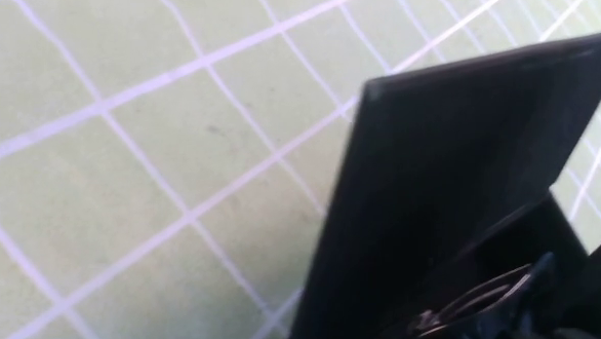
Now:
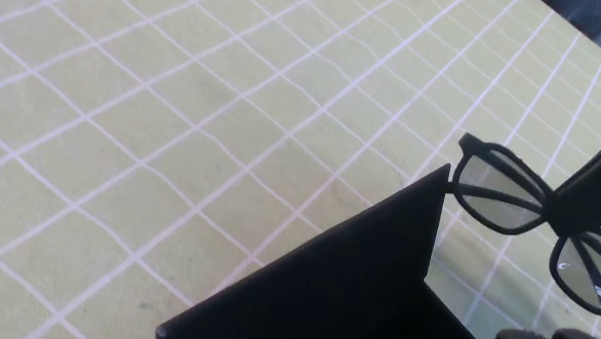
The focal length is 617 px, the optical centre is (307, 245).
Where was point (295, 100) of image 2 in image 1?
out of view
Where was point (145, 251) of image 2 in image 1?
[217, 58]
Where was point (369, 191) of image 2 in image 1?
hidden
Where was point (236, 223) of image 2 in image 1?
[324, 62]
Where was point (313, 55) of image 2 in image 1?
out of view
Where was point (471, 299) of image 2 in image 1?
hidden
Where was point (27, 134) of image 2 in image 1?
out of view
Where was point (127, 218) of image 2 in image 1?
[197, 7]
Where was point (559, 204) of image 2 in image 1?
moved
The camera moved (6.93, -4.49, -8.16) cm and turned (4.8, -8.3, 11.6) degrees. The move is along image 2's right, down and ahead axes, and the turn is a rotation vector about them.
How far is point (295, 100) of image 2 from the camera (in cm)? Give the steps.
Match in image 1: out of view, so can't triangulate
Depth by eye ≈ 41.8 cm
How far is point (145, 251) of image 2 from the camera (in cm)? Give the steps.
Match in image 1: (217, 58)
Lens distortion: small
Without the rotation = (217, 58) rotated by (-4.8, 8.3, -11.6) degrees = (278, 127)
Shift in x = 278 - 145 = 133 px
Pixels from centre = 278 - 307 = -29 px
Depth = (focal length × move right - pixels from centre × move ahead) / shift = (617 × 6.93 - (-29) × (-8.16)) / 133 = (4275.81 - 236.64) / 133 = 4039.17 / 133 = 30.4 cm
